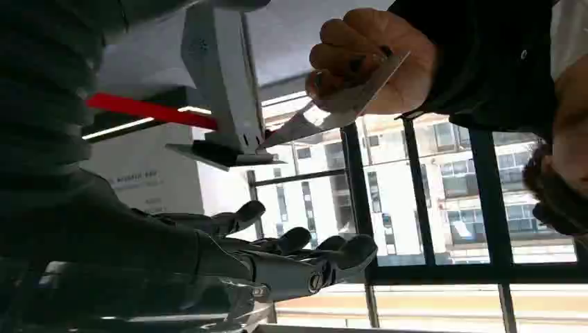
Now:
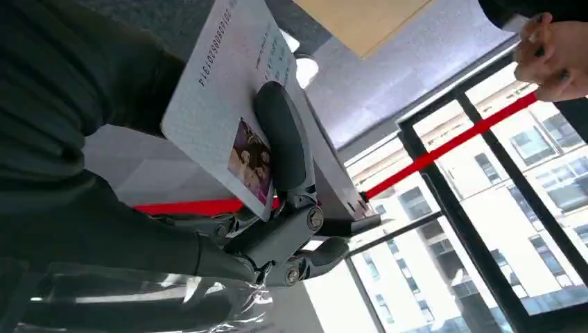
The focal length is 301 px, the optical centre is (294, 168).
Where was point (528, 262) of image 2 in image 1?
[405, 228]
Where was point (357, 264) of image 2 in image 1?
[270, 196]
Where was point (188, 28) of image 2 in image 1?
out of view
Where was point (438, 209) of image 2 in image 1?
[354, 167]
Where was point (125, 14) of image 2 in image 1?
out of view
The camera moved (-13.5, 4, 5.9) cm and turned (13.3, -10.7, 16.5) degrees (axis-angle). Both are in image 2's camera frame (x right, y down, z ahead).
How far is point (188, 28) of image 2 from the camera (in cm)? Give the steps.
In image 1: out of view, so can't triangulate
Depth ~ 124.5 cm
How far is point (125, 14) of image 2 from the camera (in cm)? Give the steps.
In image 1: out of view, so can't triangulate
Depth ~ 108.9 cm
